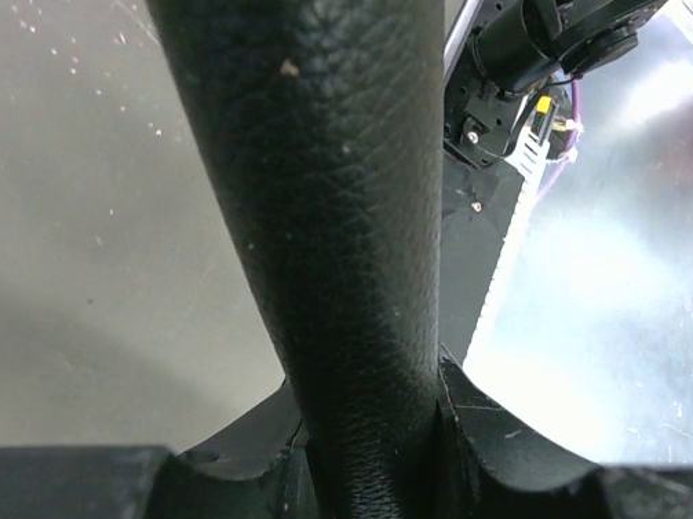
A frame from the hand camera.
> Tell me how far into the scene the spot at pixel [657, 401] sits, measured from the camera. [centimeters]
About 48.0 cm.
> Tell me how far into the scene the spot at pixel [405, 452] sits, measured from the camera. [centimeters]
About 8.8 cm.
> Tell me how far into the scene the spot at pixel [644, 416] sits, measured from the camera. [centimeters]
About 46.9 cm.
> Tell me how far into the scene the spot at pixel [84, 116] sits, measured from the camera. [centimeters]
About 30.4 cm.
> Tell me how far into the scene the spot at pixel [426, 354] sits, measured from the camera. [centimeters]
About 8.1 cm.
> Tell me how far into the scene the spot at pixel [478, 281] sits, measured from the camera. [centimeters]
About 40.4 cm.
